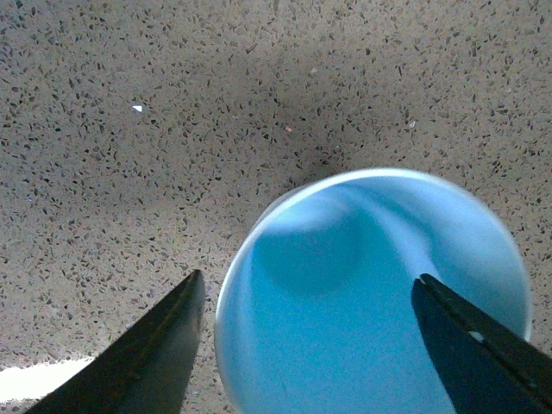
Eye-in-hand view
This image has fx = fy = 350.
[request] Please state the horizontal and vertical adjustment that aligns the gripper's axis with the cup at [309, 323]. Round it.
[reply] 0.01 m to the right / 0.05 m down
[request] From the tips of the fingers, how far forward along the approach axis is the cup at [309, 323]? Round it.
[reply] 0.03 m
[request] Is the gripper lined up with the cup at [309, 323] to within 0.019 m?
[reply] No
